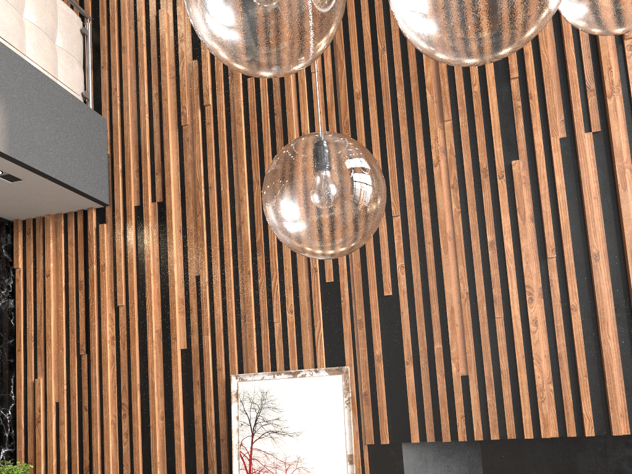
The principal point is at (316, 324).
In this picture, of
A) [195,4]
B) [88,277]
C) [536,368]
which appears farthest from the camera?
[88,277]

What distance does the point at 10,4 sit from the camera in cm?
302

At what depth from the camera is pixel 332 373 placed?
3.12 metres

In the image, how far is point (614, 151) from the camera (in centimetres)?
285

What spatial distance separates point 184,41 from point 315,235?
10.7 feet

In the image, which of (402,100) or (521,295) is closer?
(521,295)

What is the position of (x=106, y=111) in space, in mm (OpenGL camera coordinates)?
(-1429, 1456, -3684)

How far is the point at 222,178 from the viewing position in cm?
342

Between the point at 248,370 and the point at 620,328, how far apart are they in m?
2.06

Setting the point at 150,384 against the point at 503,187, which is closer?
the point at 503,187

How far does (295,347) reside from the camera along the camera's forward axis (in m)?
3.21

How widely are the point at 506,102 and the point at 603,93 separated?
0.50 meters

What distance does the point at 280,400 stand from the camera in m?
3.17

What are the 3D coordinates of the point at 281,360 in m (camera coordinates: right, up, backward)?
(-0.21, -0.21, -3.24)

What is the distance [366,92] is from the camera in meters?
3.27

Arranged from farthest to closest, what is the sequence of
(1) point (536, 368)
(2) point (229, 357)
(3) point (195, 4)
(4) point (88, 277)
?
(4) point (88, 277) > (2) point (229, 357) > (1) point (536, 368) > (3) point (195, 4)

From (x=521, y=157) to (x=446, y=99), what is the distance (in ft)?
1.78

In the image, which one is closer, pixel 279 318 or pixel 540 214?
pixel 540 214

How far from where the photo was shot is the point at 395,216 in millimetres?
3134

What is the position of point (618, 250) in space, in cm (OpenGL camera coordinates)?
(159, 39, -284)

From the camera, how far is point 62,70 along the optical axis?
340 centimetres

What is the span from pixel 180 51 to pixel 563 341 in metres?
3.00

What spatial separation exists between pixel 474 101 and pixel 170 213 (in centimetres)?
197
